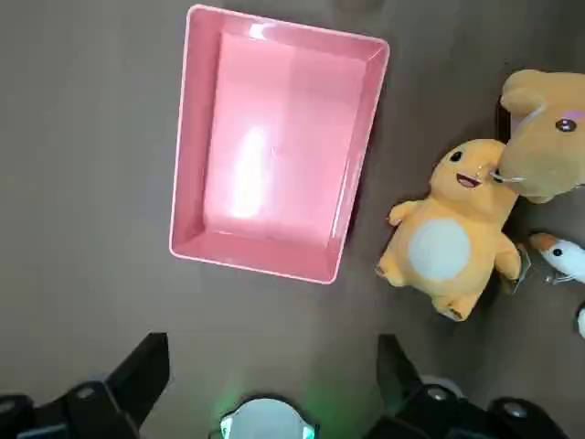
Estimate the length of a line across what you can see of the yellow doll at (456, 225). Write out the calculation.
Physical size ≈ 15.5 cm
Endpoints: (428, 197), (510, 278)
Size in the image = √((510 − 428)² + (278 − 197)²) = 115 px
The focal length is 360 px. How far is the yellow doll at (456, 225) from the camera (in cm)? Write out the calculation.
Distance = focal length × physical size / size in the image = 360 × 15.5 / 115 = 48.5 cm
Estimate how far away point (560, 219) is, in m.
0.568
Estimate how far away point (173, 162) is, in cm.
56.3
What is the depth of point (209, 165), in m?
0.564
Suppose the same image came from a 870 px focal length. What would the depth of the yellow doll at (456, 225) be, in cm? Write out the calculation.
Distance = focal length × physical size / size in the image = 870 × 15.5 / 115 = 117.3 cm
